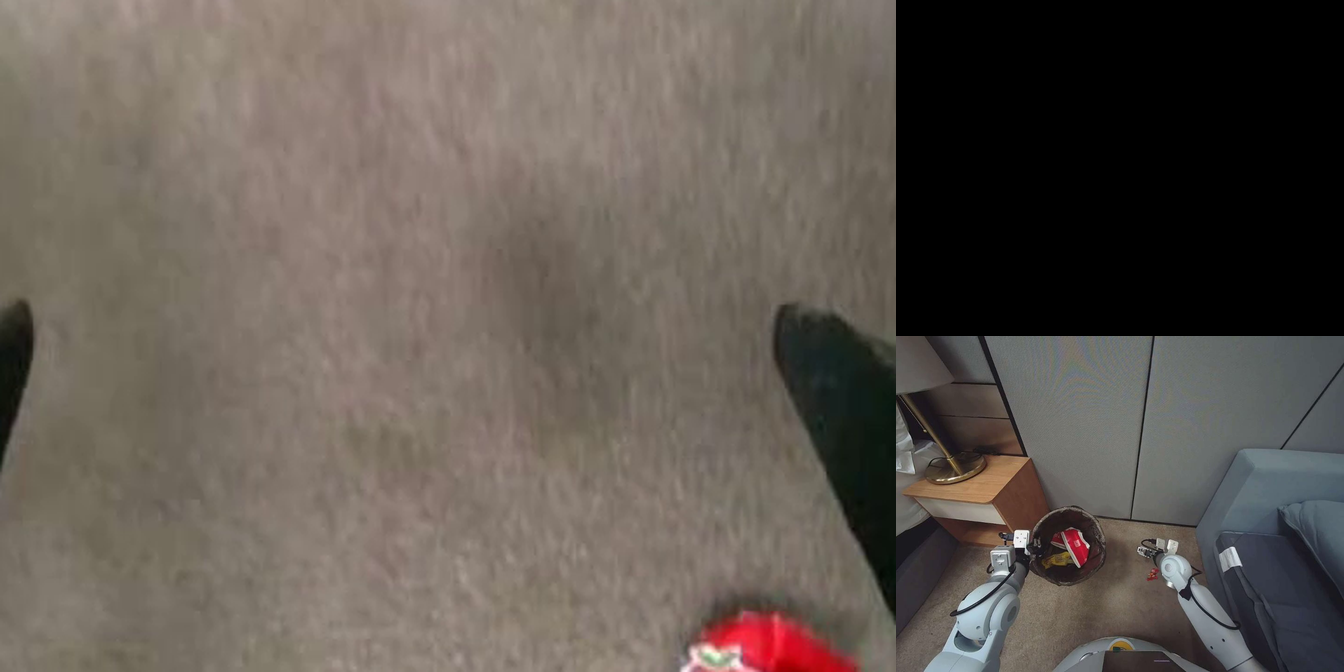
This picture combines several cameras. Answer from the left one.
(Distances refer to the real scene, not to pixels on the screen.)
Going straight from point (403,267) to point (177,338) covers 0.083 m.
Going straight from point (143,8) to point (815,155) covers 0.221 m.
Going straight from point (127,389) to point (126,116) covers 0.074 m.
The depth of point (815,155) is 0.258 m.
In this image, the depth of point (65,314) is roughly 0.297 m.
